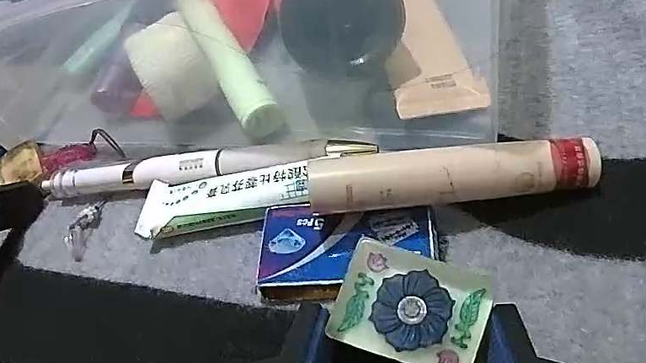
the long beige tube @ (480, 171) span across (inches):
0.6
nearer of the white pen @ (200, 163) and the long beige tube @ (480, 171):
long beige tube
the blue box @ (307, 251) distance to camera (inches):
5.5
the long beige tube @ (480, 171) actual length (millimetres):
82
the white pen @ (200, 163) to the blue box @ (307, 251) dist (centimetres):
5.7
